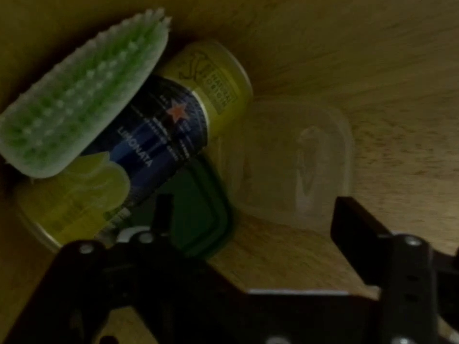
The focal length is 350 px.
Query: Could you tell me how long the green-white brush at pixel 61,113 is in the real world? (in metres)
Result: 0.103 metres
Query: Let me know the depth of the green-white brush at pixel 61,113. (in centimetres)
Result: 16.4 centimetres
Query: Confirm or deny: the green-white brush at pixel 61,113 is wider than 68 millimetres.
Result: nope
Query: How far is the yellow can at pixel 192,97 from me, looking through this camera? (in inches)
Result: 7.7 inches
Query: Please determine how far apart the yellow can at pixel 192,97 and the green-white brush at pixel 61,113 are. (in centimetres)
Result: 7.0 centimetres
